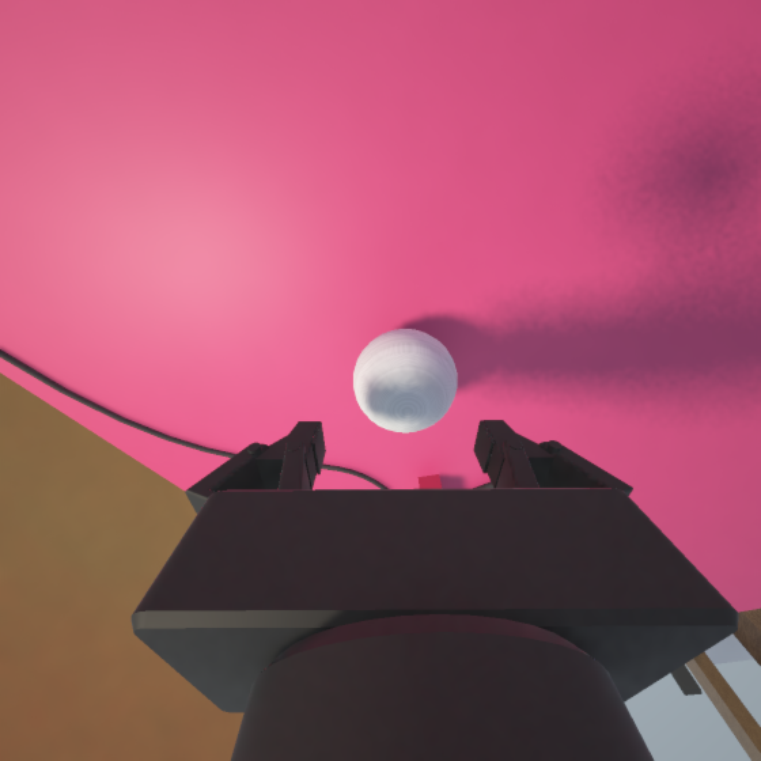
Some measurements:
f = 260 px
Operator: Sideways, where's the point at column 158, row 129 compared to the fingertips in millimetres? Roughly is fine. Reply in plain English.
Robot: That's 126 millimeters left.
Operator: Say whether the arm needs to shift left or right to align with the point at column 695, row 340. Reply in plain English.
Robot: Right.
Operator: What is the lateral distance, with direction, from the gripper tips to the ball in millimetres? Roughly is fine. Reply in plain English.
Robot: Probably 4 millimeters right.
